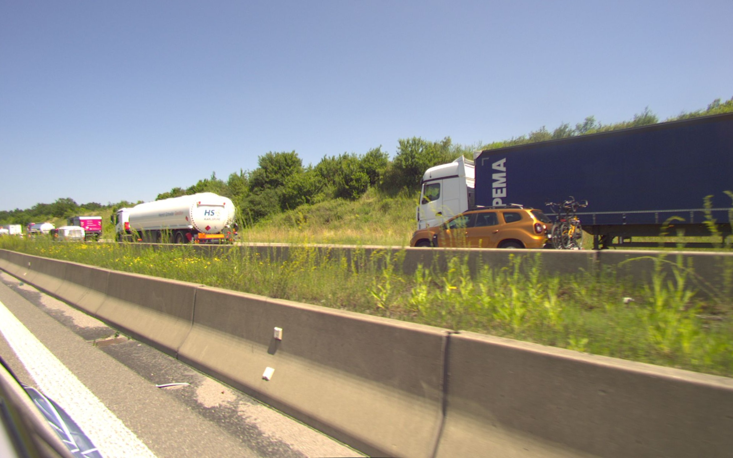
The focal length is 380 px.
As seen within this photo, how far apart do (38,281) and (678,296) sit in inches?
556

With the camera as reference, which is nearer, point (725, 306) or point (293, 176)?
point (725, 306)

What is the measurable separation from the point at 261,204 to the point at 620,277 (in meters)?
46.6

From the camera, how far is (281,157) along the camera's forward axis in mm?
51073

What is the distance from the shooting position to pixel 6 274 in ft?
49.4

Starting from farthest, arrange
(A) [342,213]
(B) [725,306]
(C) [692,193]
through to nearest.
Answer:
(A) [342,213]
(C) [692,193]
(B) [725,306]

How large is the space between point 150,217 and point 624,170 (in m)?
25.7

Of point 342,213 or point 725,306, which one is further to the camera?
point 342,213

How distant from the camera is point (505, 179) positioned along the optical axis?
13973mm

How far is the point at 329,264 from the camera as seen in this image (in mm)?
5452

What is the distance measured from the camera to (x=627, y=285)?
10.1 feet

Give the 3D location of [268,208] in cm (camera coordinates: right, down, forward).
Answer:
(-1144, -228, 4733)

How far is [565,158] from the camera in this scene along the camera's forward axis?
41.5 ft

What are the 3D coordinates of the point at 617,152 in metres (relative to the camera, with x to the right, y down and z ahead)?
(7.88, -2.24, 11.70)

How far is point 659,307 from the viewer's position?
8.46ft

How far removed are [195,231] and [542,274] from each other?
21130mm

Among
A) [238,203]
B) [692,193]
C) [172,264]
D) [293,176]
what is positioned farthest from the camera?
[293,176]

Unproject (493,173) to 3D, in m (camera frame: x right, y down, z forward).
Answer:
(4.94, -1.97, 14.25)

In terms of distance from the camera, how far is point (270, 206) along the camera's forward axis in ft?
156

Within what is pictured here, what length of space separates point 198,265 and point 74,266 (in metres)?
4.14

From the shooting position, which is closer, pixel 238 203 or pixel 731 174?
pixel 238 203

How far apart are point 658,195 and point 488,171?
17.2 ft

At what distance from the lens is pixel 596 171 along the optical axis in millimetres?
12028
